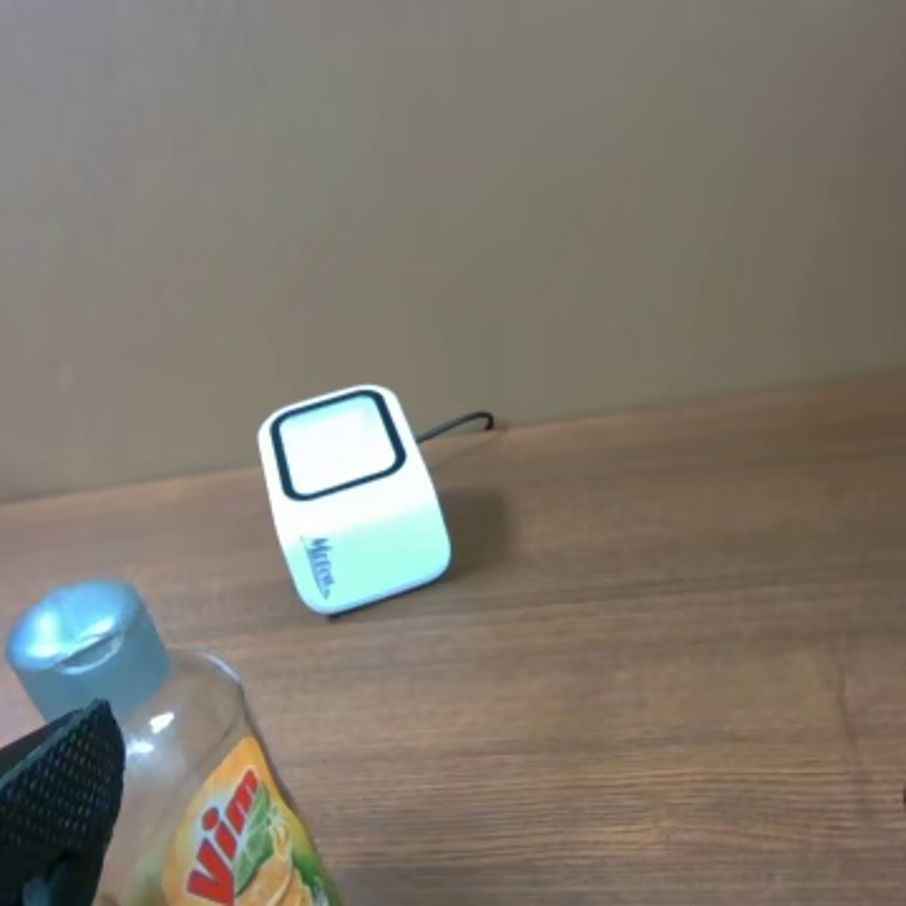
Relative to where the gripper currently aims, the bottle @ (212, 841) lies 7.8cm left and 10.6cm down.
